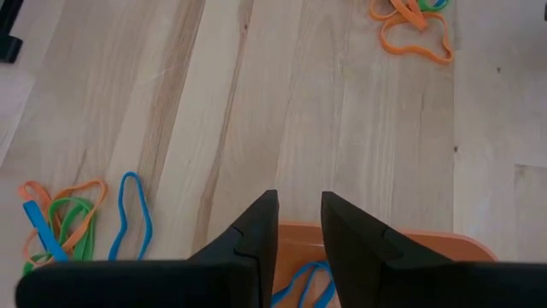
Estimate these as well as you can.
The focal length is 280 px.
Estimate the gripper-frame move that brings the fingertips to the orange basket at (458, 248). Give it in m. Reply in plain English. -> It's 0.092 m right, 0.048 m down and 0.031 m forward.
